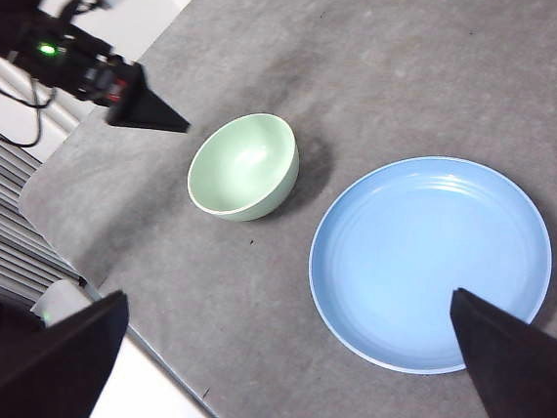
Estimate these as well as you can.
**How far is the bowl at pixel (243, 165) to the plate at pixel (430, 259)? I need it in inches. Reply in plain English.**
The distance of the bowl at pixel (243, 165) from the plate at pixel (430, 259) is about 10.3 in.

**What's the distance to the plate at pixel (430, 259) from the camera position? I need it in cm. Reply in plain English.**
The plate at pixel (430, 259) lies at roughly 38.8 cm from the camera.

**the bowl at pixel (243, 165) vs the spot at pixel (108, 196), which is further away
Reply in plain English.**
Of the bowl at pixel (243, 165) and the spot at pixel (108, 196), the one sitting further away is the spot at pixel (108, 196).

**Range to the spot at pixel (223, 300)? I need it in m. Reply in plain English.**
The range from the camera to the spot at pixel (223, 300) is 0.466 m.

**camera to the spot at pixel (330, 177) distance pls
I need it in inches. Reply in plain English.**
The spot at pixel (330, 177) lies at roughly 19.1 in from the camera.

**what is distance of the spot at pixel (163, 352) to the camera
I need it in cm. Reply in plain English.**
From the viewpoint of this photo, the spot at pixel (163, 352) is 46.6 cm away.

